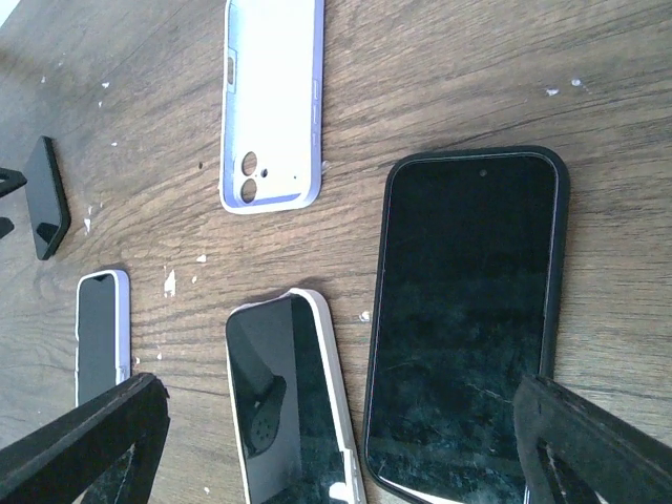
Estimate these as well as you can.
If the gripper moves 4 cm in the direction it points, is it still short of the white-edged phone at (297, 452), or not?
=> yes
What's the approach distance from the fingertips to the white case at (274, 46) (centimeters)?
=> 21.1
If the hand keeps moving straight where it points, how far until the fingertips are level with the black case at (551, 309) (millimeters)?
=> 55
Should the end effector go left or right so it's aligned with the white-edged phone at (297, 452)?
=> left
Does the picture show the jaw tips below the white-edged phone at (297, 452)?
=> no
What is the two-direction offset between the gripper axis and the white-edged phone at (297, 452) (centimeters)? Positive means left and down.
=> [2.2, 11.3]
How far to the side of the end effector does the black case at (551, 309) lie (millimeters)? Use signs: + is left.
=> -77
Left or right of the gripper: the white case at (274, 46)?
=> left
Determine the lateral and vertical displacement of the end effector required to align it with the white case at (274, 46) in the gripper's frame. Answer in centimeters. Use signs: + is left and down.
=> [4.1, -8.0]
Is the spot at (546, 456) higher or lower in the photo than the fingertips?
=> lower
